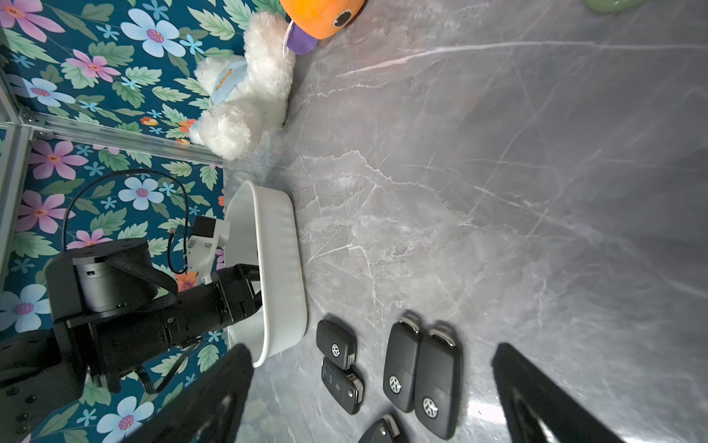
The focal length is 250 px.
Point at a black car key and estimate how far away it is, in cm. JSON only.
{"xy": [438, 368], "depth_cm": 18.8}
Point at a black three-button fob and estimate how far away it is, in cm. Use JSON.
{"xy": [335, 342], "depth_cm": 27.5}
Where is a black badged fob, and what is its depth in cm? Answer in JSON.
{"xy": [404, 339], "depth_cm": 21.1}
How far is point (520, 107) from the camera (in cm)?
16.9
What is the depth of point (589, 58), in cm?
14.4
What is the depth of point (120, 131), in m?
0.645
